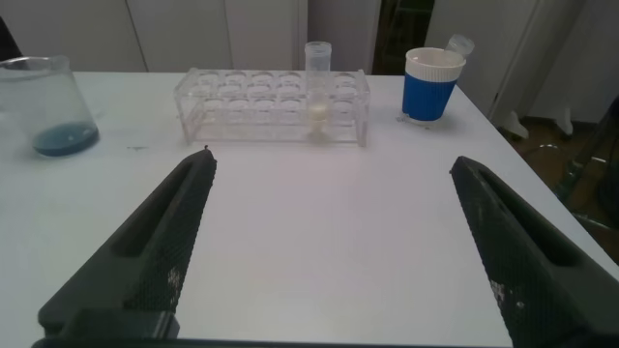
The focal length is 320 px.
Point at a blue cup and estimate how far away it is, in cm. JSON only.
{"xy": [428, 81], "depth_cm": 41.3}
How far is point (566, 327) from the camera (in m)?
0.067
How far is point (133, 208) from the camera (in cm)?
32.4
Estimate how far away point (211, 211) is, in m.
0.322
